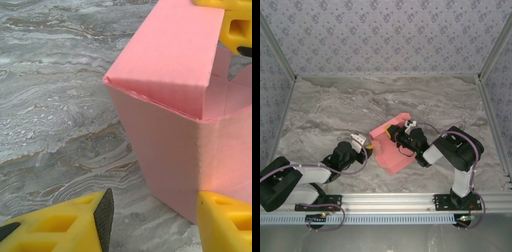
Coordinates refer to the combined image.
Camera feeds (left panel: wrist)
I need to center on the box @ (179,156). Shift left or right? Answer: Easy: right.
